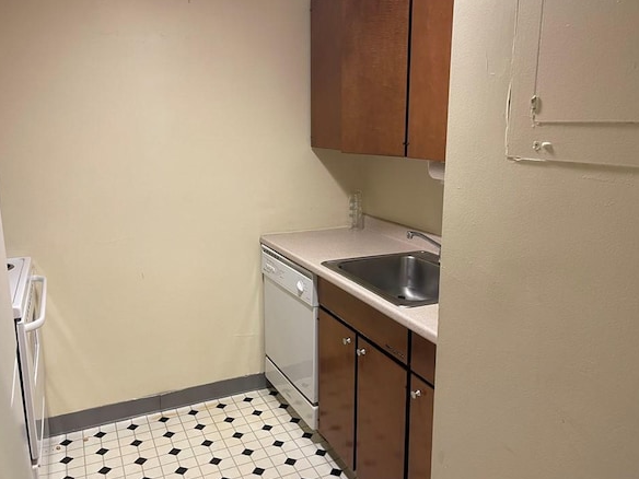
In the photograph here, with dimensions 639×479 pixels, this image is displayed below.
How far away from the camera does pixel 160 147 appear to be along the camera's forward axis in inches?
102

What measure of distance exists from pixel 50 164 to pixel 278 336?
1.35m

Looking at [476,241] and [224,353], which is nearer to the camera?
[476,241]

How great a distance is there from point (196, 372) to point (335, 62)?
1.76 m

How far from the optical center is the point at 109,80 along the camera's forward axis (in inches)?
95.8

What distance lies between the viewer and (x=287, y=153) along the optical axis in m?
2.86

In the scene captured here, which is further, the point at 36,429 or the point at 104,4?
the point at 104,4

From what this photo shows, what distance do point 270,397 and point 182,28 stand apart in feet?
6.46

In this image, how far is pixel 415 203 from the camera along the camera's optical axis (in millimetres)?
2646

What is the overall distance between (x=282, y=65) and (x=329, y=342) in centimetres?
143

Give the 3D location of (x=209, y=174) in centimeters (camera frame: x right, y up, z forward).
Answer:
(-56, 33, 272)

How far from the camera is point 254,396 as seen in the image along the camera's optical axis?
302 centimetres

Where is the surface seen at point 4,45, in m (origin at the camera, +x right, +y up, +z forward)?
(-1.33, 0.82, 2.24)

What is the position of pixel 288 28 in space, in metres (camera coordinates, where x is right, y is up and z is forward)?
(-0.16, 1.07, 2.72)

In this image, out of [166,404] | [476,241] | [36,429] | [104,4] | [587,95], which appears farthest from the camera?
[166,404]

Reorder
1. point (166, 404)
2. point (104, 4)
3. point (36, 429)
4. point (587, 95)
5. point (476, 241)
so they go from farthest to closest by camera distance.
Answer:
point (166, 404), point (104, 4), point (36, 429), point (476, 241), point (587, 95)

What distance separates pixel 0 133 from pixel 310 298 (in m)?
1.51

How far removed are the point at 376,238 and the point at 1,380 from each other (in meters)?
2.09

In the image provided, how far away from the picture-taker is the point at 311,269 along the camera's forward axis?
7.58 ft

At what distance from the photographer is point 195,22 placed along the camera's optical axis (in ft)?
8.30

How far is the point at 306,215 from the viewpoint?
2.97 m

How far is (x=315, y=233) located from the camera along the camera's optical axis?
294 cm

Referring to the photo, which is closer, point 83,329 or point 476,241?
point 476,241
